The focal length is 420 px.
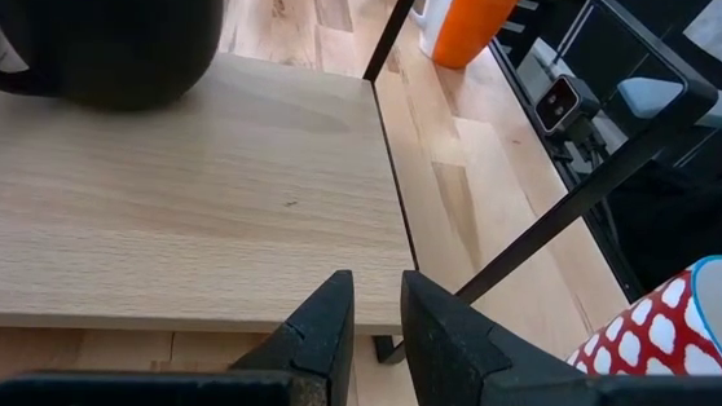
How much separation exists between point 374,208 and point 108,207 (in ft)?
0.43

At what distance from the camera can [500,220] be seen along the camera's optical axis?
32.6 cm

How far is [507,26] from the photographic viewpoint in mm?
812

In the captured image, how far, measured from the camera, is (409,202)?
1.019 ft

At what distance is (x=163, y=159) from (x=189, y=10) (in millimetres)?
73

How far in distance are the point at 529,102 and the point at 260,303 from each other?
391mm

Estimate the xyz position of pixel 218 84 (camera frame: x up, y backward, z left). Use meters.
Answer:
(0.075, -0.264, 0.091)

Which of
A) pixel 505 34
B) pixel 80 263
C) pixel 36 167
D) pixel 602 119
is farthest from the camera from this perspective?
pixel 505 34

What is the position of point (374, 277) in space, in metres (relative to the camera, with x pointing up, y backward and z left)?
(-0.036, -0.203, -0.006)

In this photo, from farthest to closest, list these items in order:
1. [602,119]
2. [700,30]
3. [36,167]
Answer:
[700,30] > [602,119] > [36,167]

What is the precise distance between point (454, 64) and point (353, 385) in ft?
1.21

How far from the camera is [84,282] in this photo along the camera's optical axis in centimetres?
16.0

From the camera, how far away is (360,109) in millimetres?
291

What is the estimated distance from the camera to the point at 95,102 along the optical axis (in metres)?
0.22

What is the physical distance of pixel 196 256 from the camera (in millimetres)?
182

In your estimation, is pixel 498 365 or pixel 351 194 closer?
pixel 498 365

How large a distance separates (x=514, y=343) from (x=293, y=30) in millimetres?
422

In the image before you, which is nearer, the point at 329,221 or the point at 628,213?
the point at 329,221

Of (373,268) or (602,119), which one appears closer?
(373,268)

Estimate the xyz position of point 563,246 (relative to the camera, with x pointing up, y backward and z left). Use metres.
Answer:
(-0.034, -0.329, -0.157)

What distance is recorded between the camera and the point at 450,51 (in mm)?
453

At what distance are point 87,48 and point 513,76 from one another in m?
0.43

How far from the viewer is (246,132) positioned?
0.797 feet
